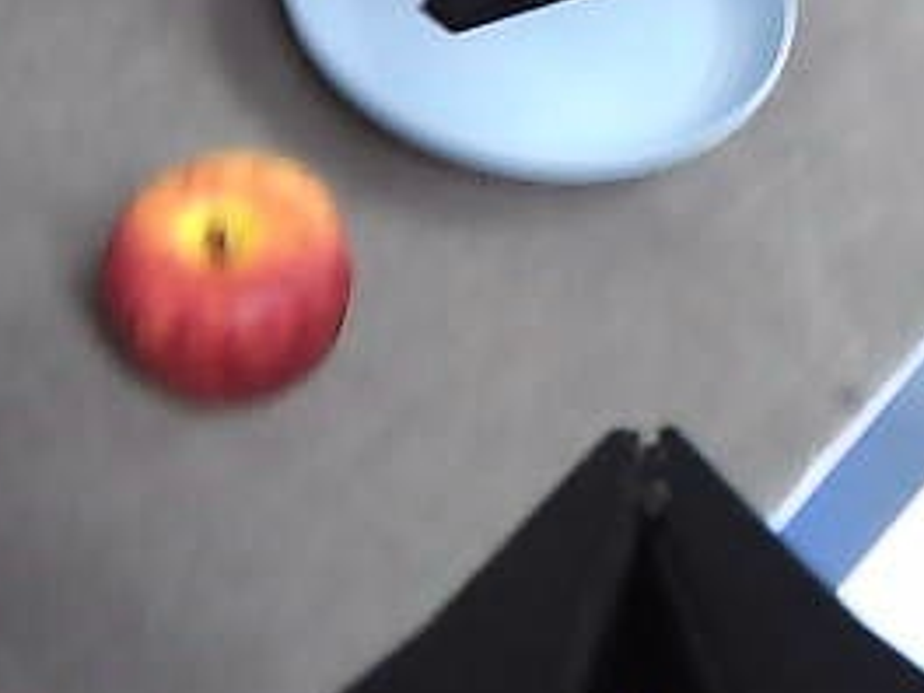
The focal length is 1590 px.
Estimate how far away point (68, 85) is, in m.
0.560
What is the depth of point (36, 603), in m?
0.458
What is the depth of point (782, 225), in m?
0.586
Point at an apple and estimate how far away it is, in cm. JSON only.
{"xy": [225, 274], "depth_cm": 49.2}
